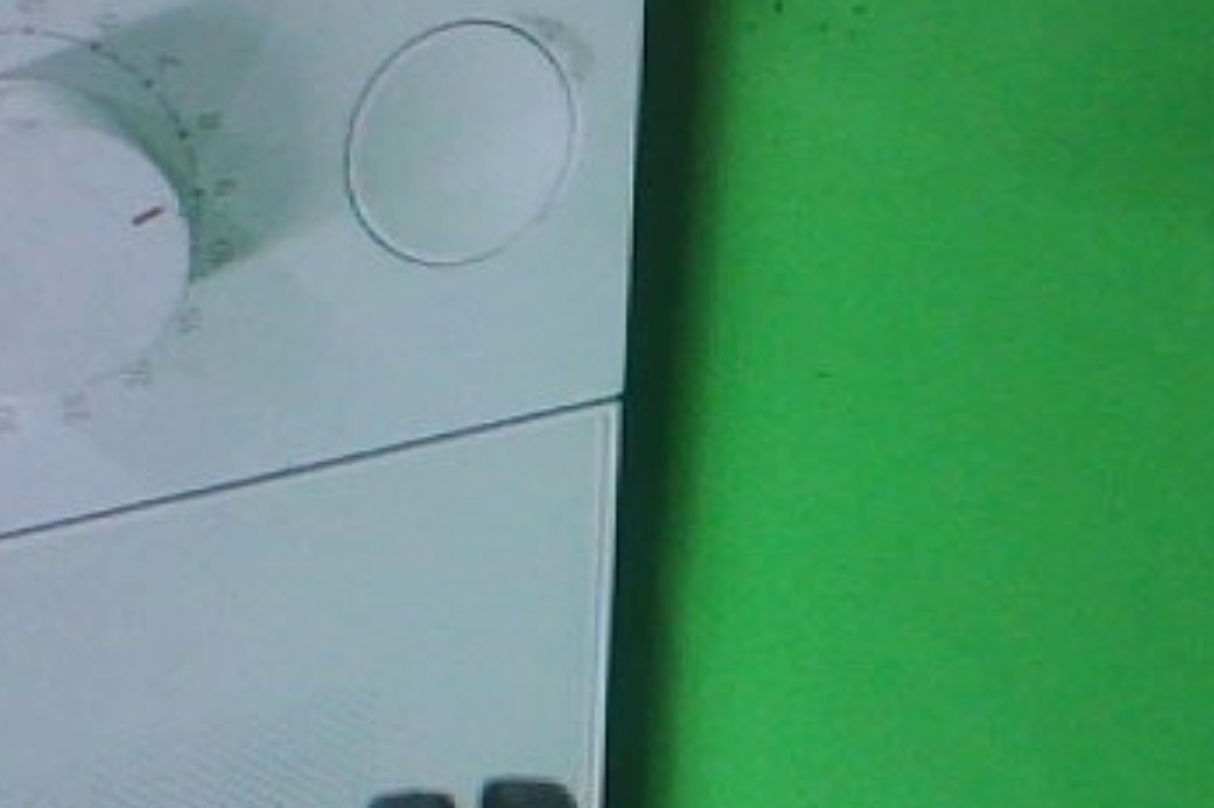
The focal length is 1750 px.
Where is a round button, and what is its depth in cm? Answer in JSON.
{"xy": [463, 138], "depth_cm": 24.2}
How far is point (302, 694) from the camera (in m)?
0.280
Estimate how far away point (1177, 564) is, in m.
0.191
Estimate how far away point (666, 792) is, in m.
0.307
